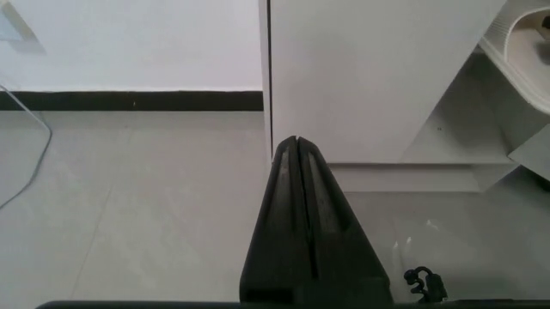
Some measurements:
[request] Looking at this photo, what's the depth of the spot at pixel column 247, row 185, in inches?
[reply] 23.7 inches
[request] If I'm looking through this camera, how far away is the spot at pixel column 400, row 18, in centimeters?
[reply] 28.2 centimeters
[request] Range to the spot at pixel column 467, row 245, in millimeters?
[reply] 532 millimeters
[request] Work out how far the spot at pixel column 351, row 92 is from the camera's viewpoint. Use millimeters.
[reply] 363 millimeters
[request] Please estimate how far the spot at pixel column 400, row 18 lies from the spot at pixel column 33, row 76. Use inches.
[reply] 29.6 inches
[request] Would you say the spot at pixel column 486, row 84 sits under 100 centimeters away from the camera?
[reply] yes
